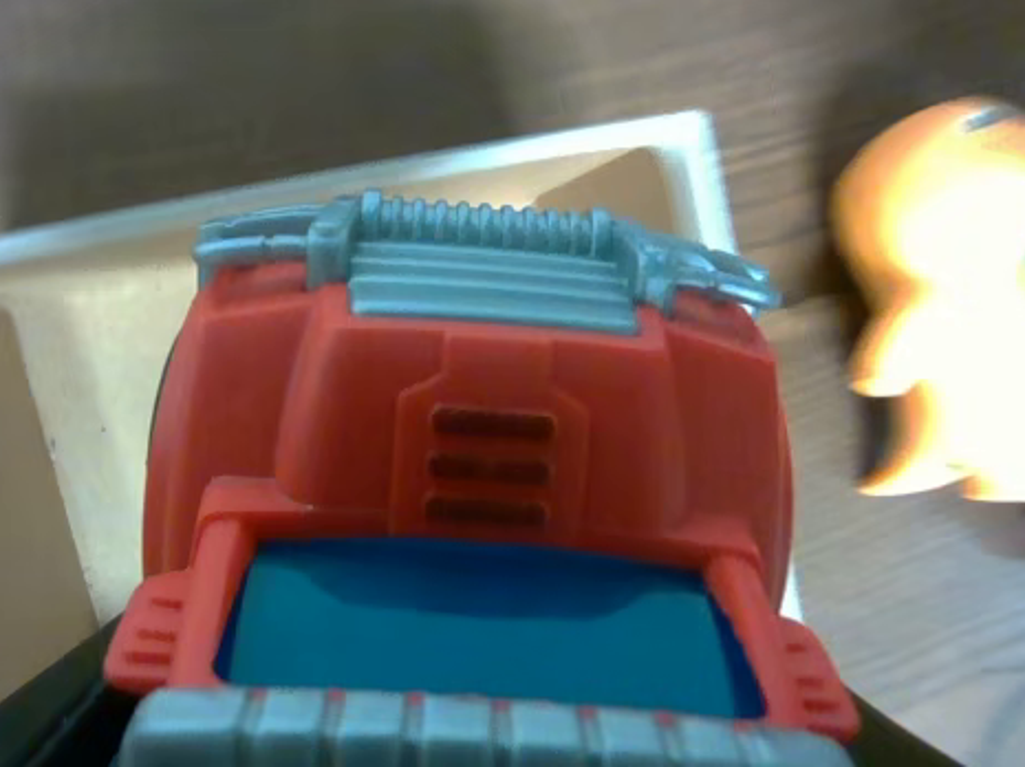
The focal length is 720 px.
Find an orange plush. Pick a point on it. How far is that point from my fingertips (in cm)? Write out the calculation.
Where the fingertips would meet: at (414, 624), depth ~ 9.5 cm
Orange plush: at (982, 358), depth ~ 24.6 cm
Ahead = object depth - fingertip depth = 24.6 - 9.5 = 15.1 cm
Right of the fingertips ~ 19.6 cm
Down from the fingertips ~ -3.8 cm
Straight-line distance = sqrt(ahead**2 + right**2 + down**2) = sqrt(15.1**2 + 19.6**2 + (-3.8)**2) = 25.0 cm
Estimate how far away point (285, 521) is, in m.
0.071
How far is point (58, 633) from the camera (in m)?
0.204
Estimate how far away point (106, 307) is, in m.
0.236
